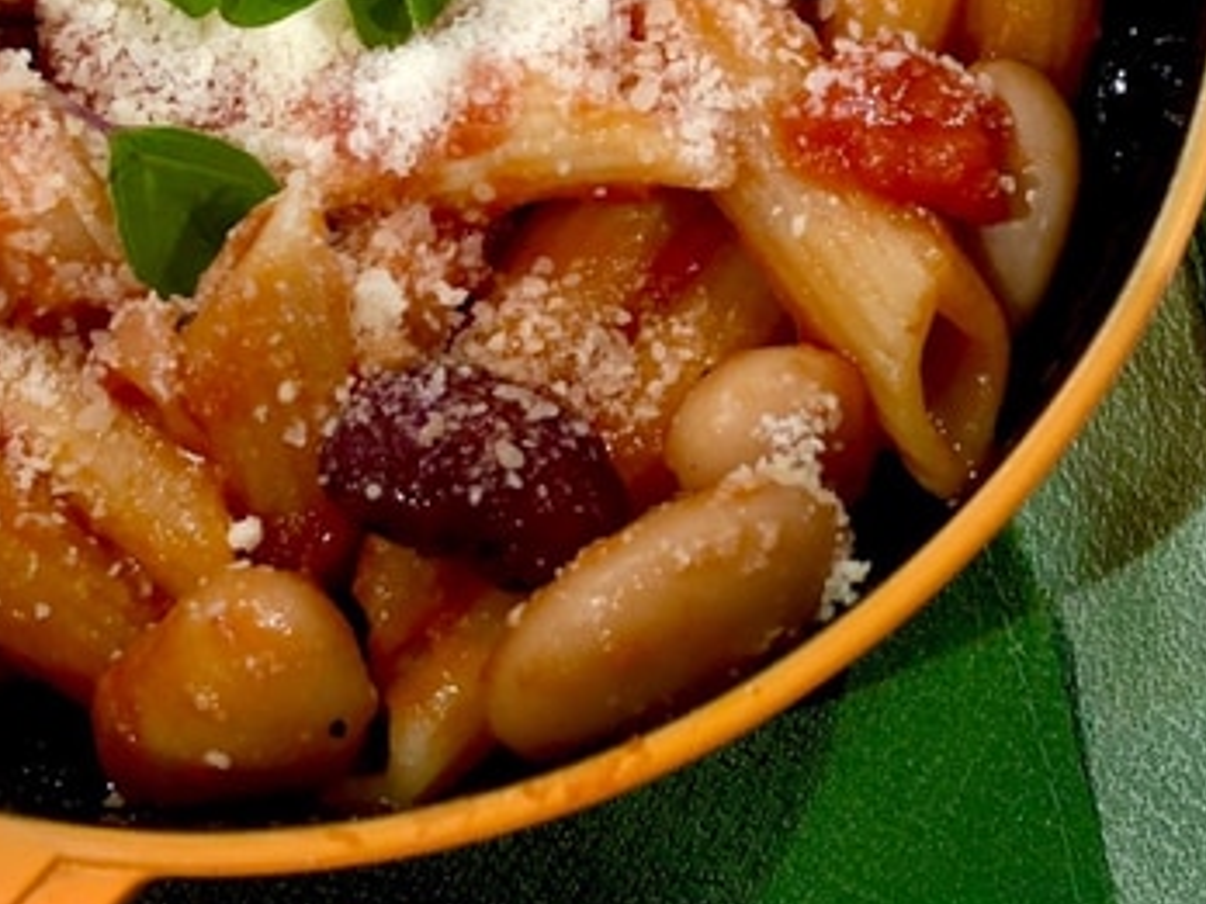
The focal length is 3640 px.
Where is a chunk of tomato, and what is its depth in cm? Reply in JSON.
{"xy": [906, 129], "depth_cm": 31.9}
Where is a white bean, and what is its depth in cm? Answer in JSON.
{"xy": [663, 611], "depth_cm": 29.5}
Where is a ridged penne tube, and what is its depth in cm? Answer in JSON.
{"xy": [1, 393], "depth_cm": 31.3}
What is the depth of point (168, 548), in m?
0.309
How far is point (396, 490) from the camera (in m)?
0.299
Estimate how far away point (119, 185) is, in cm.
30.5
